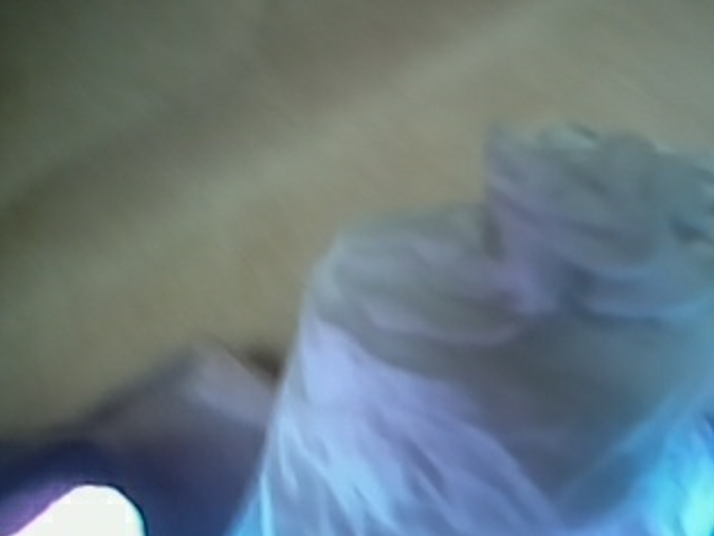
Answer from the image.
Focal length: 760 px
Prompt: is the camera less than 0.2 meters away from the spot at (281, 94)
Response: Yes.

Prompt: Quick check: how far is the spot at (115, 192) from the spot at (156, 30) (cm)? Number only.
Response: 1.8

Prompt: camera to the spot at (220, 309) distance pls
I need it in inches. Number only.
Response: 3.2

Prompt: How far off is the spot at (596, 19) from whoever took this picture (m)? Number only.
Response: 0.078

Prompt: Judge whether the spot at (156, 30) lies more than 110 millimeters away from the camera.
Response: No.

